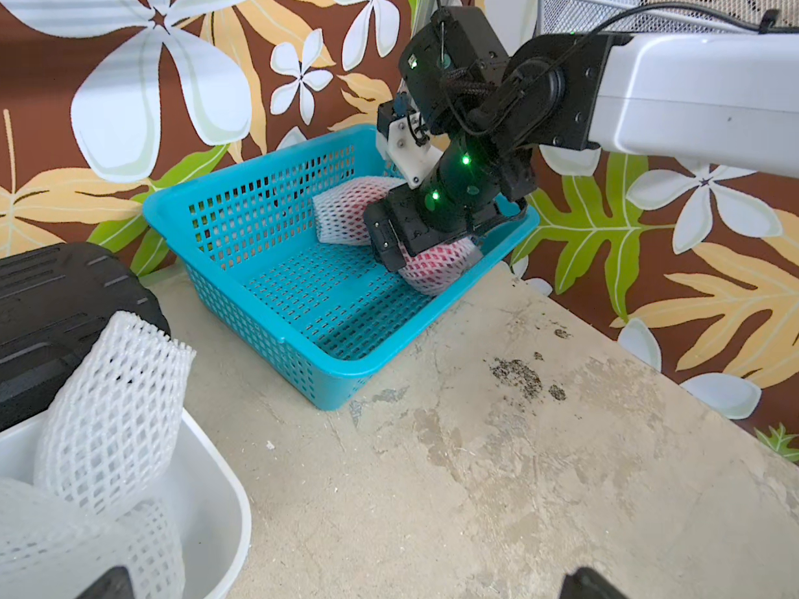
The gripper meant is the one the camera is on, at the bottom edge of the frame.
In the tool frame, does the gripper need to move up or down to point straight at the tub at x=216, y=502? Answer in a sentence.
Shift down.
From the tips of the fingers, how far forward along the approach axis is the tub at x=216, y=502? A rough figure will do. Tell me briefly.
Something like 16 cm.
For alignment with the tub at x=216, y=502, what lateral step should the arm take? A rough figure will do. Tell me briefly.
Probably 9 cm left.
